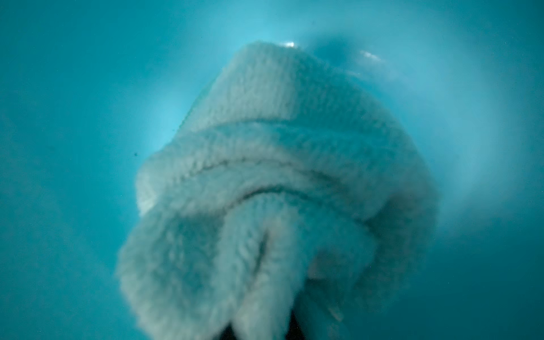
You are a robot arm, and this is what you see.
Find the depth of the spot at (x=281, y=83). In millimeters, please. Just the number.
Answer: 71
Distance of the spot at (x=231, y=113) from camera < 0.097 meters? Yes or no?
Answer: Yes
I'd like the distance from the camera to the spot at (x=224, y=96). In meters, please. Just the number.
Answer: 0.074
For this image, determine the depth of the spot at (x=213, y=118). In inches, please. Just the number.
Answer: 2.9
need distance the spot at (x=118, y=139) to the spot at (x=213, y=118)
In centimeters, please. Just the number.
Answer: 10.8
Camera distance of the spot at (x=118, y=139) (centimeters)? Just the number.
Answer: 13.8
